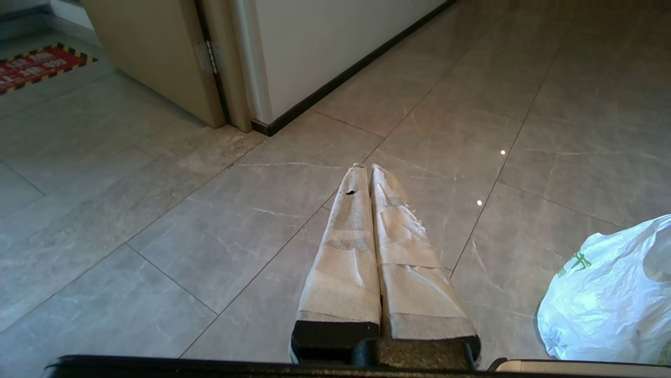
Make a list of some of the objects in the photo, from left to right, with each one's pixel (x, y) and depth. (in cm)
red door mat: [18, 72]; 170.2 cm
wooden door: [160, 44]; 123.6 cm
white plastic bag: [610, 301]; 60.5 cm

